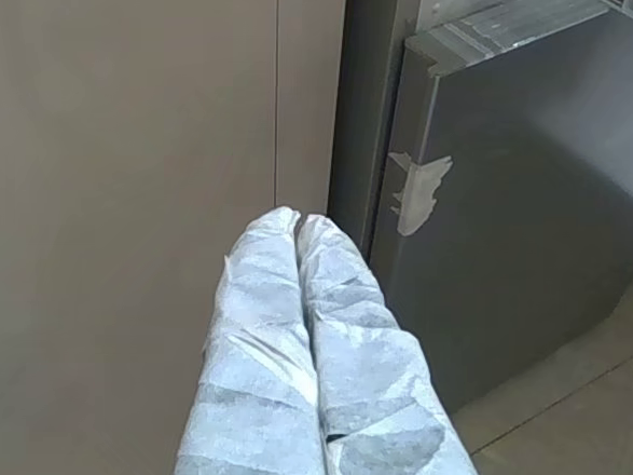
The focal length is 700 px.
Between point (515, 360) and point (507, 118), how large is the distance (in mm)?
642

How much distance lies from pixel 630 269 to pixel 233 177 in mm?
827

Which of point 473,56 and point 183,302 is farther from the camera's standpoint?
point 183,302

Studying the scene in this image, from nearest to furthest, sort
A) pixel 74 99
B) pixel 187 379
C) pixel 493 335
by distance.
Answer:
pixel 74 99
pixel 187 379
pixel 493 335

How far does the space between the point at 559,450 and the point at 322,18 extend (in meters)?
0.91

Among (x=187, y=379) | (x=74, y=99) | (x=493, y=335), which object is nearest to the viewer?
(x=74, y=99)

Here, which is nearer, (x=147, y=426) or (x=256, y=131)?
(x=256, y=131)

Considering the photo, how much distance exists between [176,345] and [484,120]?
15.96 inches

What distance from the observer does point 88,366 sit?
0.73 m

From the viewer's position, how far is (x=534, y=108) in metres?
0.70

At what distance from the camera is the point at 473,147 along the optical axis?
0.69 m

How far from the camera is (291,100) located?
25.08 inches

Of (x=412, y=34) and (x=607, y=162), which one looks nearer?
(x=412, y=34)

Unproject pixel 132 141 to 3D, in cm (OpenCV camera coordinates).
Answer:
(-15.0, -7.8, 56.4)

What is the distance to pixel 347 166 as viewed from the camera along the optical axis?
749 millimetres

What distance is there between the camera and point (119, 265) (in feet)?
2.13

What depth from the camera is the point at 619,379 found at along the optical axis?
130.4 centimetres

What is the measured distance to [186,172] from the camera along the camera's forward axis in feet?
2.03

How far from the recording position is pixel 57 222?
1.883ft

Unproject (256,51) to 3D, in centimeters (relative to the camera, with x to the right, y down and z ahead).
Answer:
(-5.0, -15.0, 57.5)

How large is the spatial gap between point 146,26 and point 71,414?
1.533 feet

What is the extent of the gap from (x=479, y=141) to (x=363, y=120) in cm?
11.0

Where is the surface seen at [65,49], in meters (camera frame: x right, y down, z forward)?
(-0.174, -0.130, 0.476)
